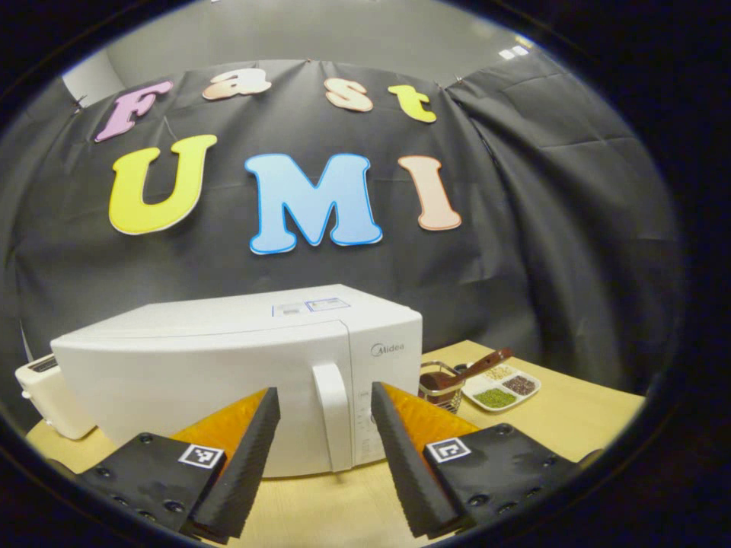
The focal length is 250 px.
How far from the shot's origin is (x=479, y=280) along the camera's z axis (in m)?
0.797

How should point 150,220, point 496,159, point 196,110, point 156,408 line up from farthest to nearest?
point 496,159 > point 196,110 > point 150,220 > point 156,408

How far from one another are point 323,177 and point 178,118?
57.4 cm

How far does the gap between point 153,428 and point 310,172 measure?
2.390 ft

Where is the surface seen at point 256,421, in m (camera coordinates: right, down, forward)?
(-0.049, 0.082, 0.089)

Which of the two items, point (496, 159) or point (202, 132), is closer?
point (202, 132)

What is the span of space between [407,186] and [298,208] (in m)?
0.381

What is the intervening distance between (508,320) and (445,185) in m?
0.626

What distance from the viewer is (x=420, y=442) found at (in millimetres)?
76

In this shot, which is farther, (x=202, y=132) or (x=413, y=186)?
(x=413, y=186)

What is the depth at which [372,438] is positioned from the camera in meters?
0.226

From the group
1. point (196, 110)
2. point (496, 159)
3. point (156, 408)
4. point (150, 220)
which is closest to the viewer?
point (156, 408)

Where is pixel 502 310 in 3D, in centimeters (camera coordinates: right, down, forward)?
(53.3, 15.3, 82.3)

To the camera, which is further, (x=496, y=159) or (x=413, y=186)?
(x=496, y=159)

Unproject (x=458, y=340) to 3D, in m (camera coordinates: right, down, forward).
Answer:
(0.318, 0.244, 0.743)

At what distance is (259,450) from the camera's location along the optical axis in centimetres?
7.4

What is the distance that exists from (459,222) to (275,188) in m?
0.625

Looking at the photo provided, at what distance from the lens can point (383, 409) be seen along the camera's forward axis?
11.1 cm

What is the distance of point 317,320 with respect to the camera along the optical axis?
0.749 ft

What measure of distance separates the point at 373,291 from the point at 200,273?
18.21 inches

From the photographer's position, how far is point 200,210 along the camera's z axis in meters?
0.495

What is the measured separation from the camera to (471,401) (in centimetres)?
41.2

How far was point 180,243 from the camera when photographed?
47.3 centimetres
